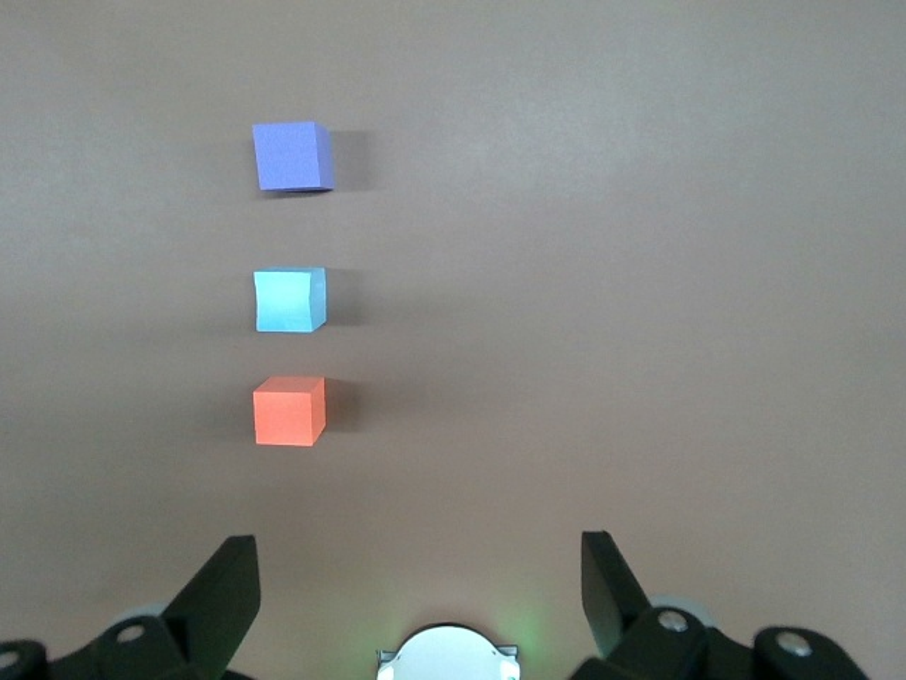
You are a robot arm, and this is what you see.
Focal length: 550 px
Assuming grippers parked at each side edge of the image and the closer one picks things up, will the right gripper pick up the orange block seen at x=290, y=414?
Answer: no
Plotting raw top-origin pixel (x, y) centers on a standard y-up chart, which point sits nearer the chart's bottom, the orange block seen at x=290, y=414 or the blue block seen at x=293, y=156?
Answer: the blue block
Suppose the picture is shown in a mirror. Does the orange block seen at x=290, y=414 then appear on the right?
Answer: yes
